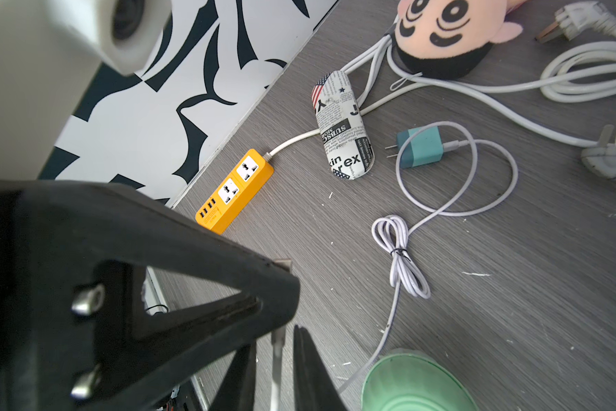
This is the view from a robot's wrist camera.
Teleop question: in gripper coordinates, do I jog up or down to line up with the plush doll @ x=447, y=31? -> up
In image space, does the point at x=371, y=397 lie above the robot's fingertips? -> no
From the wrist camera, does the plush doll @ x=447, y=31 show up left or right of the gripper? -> right
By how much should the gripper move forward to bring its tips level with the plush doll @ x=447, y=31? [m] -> 0.250m
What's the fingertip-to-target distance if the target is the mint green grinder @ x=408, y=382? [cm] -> 14.2cm
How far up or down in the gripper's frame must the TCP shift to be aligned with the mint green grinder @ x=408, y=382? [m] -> 0.098m down
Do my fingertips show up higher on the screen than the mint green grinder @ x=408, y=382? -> yes
